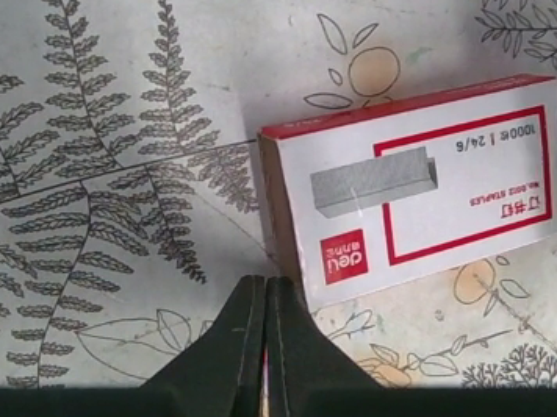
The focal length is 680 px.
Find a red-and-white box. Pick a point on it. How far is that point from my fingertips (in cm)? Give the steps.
Where the fingertips would meet: at (268, 282), depth ≈ 14.9 cm
Red-and-white box: at (420, 183), depth ≈ 14.3 cm
Ahead = object depth - fingertip depth = 14.3 - 14.9 = -0.6 cm
Right of the fingertips ≈ 3.2 cm
Down from the fingertips ≈ -2.2 cm
Straight-line distance = √(ahead² + right² + down²) = √((-0.6)² + 3.2² + (-2.2)²) = 3.9 cm
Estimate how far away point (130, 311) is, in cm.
14.4
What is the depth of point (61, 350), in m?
0.141
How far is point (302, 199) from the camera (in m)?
0.135
